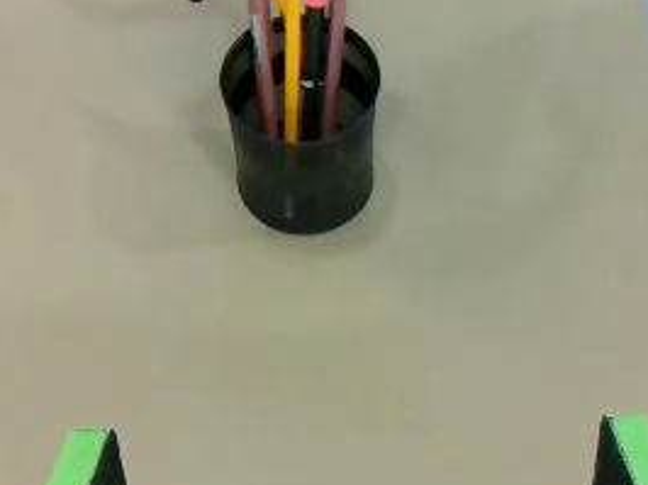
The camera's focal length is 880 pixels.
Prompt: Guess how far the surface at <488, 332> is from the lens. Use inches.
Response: 19.2 in

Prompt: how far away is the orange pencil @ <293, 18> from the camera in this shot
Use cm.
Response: 44.7 cm

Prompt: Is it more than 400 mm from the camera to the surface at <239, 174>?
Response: Yep

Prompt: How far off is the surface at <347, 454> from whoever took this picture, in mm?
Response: 457 mm

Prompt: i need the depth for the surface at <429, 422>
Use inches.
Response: 18.3 in

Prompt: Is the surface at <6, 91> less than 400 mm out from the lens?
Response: Nope

